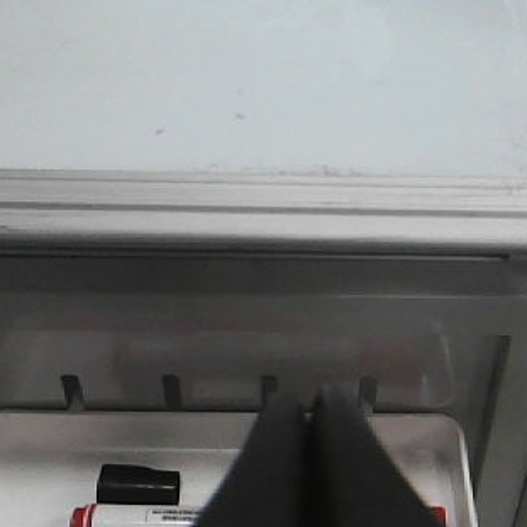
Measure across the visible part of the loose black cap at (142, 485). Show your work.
Physical span: about 3.4 cm
Endpoints: (97, 484), (180, 486)
Span in the image = sqrt((180 - 97)^2 + (486 - 484)^2) = 83 px
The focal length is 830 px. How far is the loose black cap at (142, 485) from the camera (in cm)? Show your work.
Distance from the camera = focal length * physical span / span in the image = 830 * 3.4 / 83 = 34.0 cm
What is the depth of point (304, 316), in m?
0.300
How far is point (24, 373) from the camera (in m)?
0.344
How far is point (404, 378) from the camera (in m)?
0.336
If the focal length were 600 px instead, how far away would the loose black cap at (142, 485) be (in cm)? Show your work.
Distance from the camera = focal length * physical span / span in the image = 600 * 3.4 / 83 = 24.6 cm
